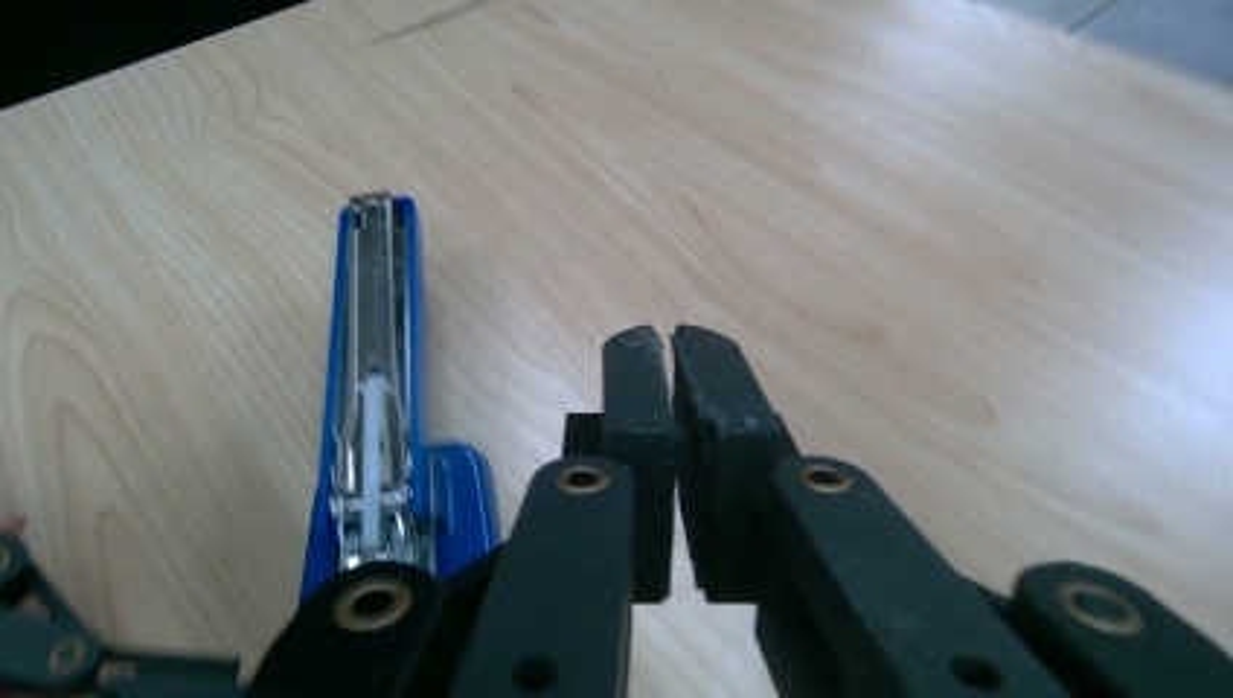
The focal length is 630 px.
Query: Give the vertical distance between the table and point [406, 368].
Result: Approx. 0.032 metres.
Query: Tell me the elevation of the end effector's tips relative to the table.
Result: Approx. 0.078 metres.
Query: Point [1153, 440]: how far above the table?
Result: Approx. 0.000 metres.
